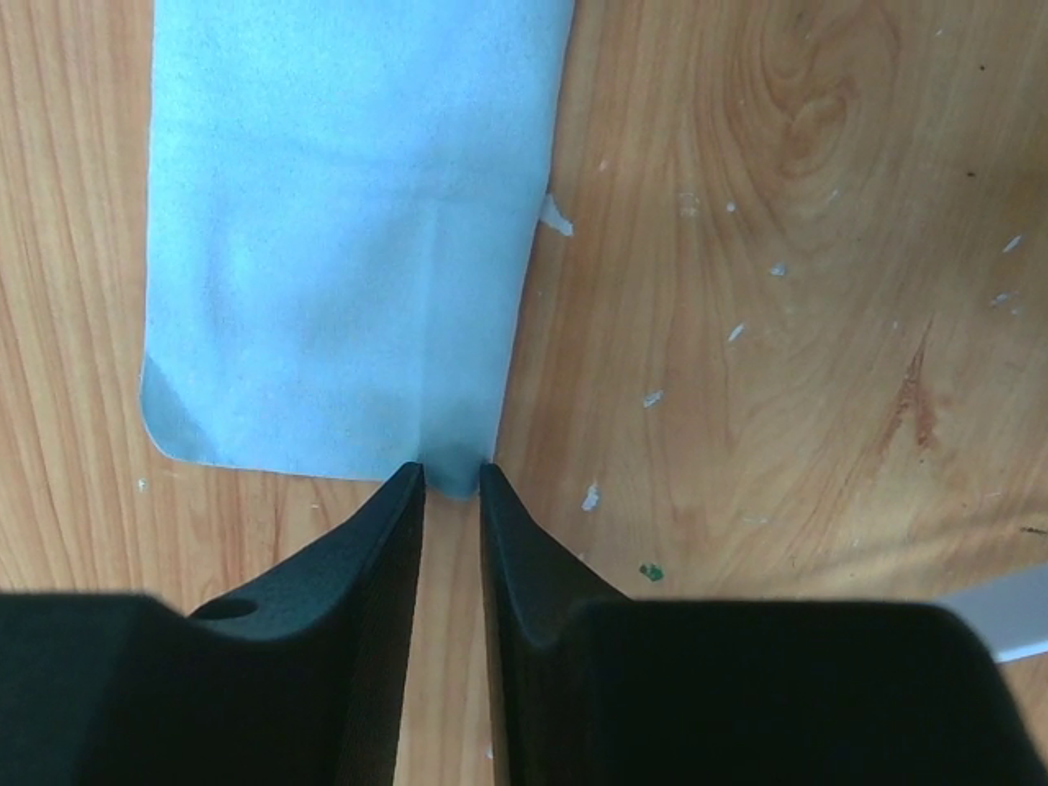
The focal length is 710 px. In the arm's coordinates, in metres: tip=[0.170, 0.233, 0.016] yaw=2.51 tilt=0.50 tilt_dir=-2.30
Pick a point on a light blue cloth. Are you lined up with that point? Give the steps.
Light blue cloth: pixel (354, 115)
Going straight down, the gripper lands at: (448, 476)
Offset right in the picture ≈ -0.016 m
Offset up in the picture ≈ 0.073 m
Picture right, in the arm's axes = (cos(yaw), sin(yaw)) = (cos(2.51), sin(2.51)) = (-0.807, 0.590)
Picture up, in the arm's axes = (-sin(yaw), cos(yaw)) = (-0.590, -0.807)
Move = offset right × picture right + offset up × picture up = -0.016 × (-0.807, 0.590) + 0.073 × (-0.590, -0.807) = (-0.030, -0.068) m
Goal = tip + move = (0.170, 0.233) + (-0.030, -0.068) = (0.140, 0.165) m
Length of the move = √((-0.030)² + (-0.068)²) = 0.074 m
Lined up (within 0.02 m)? 0.074 ≥ 0.02, so no
